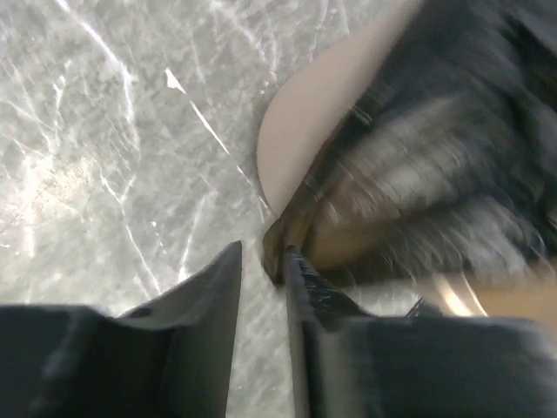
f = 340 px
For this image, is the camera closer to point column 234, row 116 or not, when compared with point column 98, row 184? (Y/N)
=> N
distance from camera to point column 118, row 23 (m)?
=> 0.296 m
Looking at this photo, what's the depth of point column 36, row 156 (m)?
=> 0.281 m
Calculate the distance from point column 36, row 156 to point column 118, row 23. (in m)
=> 0.135 m
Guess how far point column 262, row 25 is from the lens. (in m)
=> 0.351 m
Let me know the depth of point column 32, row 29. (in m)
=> 0.271 m
